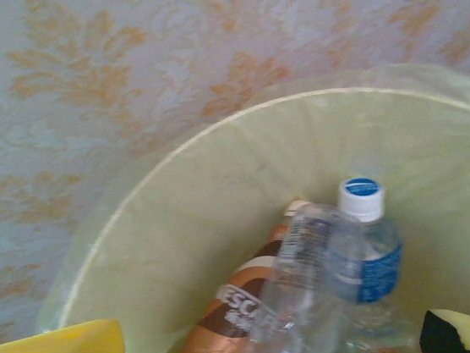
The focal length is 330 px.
**How far are the gripper fingertips from the bin near x=170, y=229, in centimetres? Number only.**
11.3

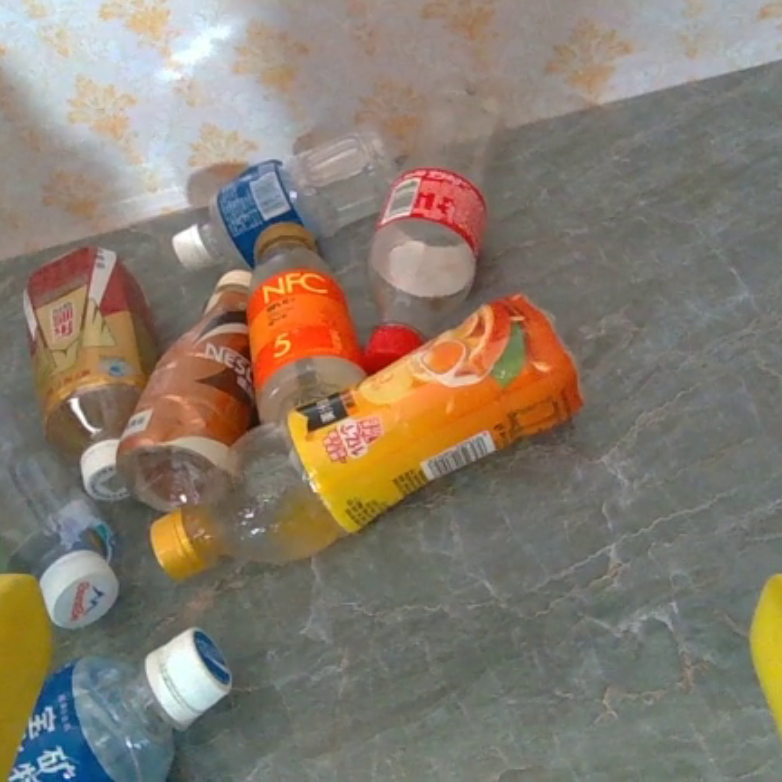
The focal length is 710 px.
**How far are the gripper fingertips from the brown bottle near x=194, y=404, in centimetres? Number only.**
27.4

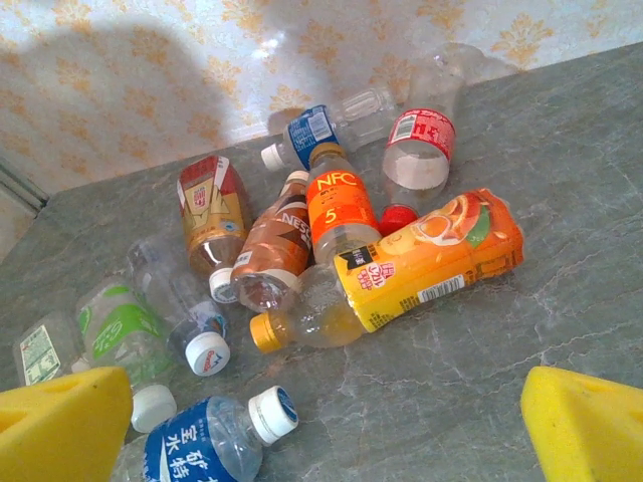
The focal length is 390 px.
**How far are the gripper fingertips from the orange-label bottle near x=431, y=261, in centimetres? Number only.**
18.7

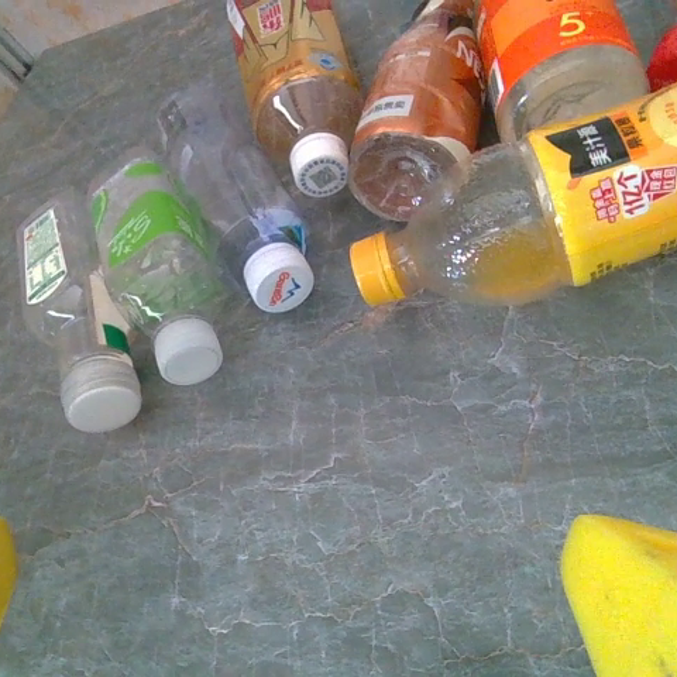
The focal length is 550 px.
**How far are the gripper fingertips from the bottles near x=591, y=198, in centimetres? Number only.**
16.0

